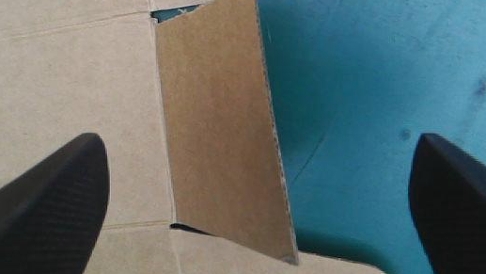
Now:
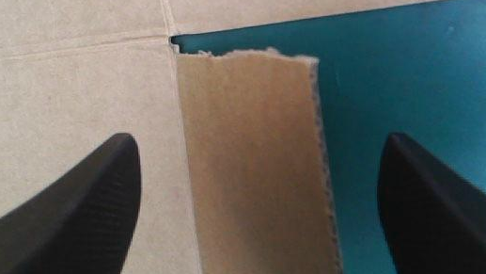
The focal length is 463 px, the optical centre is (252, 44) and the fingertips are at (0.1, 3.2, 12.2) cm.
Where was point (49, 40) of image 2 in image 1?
[52, 21]
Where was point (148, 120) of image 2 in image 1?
[131, 74]
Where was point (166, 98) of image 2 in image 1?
[146, 57]
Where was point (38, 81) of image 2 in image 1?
[40, 53]
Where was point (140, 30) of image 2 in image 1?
[128, 8]
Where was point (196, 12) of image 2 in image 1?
out of view
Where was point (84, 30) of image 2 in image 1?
[82, 11]
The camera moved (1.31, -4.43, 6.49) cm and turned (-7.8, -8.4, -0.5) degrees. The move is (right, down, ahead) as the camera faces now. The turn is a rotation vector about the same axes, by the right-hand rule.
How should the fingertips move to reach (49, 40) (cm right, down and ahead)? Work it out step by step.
Same point in image 1: (52, 21)
Lens distortion: small
Without the rotation = (52, 21) rotated by (7.8, 8.4, 0.5) degrees = (126, -42)
Disparity in y = -42 - 40 = -82 px
Pixels from centre = -42 - 44 = -86 px
Depth = (focal length · move down - pixels from centre · move ahead) / disparity = (463 · (-4.43) - (-86) · 6.49) / (-82) = (-2051.09 - (-558.14)) / (-82) = -1492.95 / (-82) = 18.2 cm
Right of the camera = (x - centre x) · depth / focal length = (49 - 252) · 18.2 / 463 = -8.0 cm
Down from the camera = (y - centre y) · depth / focal length = (40 - 44) · 18.2 / 463 = -0.2 cm
From the fingertips = (right, down, depth) - fingertips = (-8.0, -0.2, 18.2) - (0.1, 3.2, 12.2) = (-8.1, -3.4, 6.0) cm
Would closing now pinch that exact spot? no
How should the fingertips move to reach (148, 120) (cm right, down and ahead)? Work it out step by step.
Same point in image 1: (131, 74)
Lens distortion: small
Without the rotation = (131, 74) rotated by (7.8, 8.4, 0.5) degrees = (201, 10)
Disparity in y = 10 - 120 = -110 px
Pixels from centre = 10 - 44 = -34 px
Depth = (focal length · move down - pixels from centre · move ahead) / disparity = (463 · (-4.43) - (-34) · 6.49) / (-110) = (-2051.09 - (-220.66)) / (-110) = -1830.43 / (-110) = 16.6 cm
Right of the camera = (x - centre x) · depth / focal length = (148 - 252) · 16.6 / 463 = -3.7 cm
Down from the camera = (y - centre y) · depth / focal length = (120 - 44) · 16.6 / 463 = 2.7 cm
From the fingertips = (right, down, depth) - fingertips = (-3.7, 2.7, 16.6) - (0.1, 3.2, 12.2) = (-3.8, -0.5, 4.4) cm
Would closing now pinch that exact spot? no
